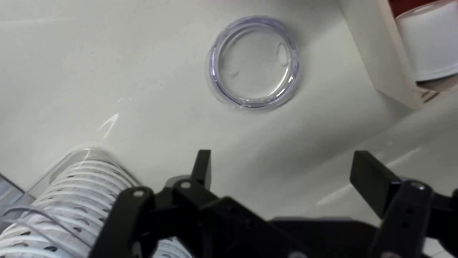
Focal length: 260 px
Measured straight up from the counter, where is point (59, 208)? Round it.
approximately 8 cm
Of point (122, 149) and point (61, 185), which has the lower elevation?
point (122, 149)
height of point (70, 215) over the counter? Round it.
approximately 8 cm
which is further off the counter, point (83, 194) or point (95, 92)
point (83, 194)
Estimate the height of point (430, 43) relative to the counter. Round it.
approximately 5 cm
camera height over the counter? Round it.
approximately 23 cm
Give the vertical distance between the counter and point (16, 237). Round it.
approximately 10 cm
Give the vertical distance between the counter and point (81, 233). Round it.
approximately 9 cm
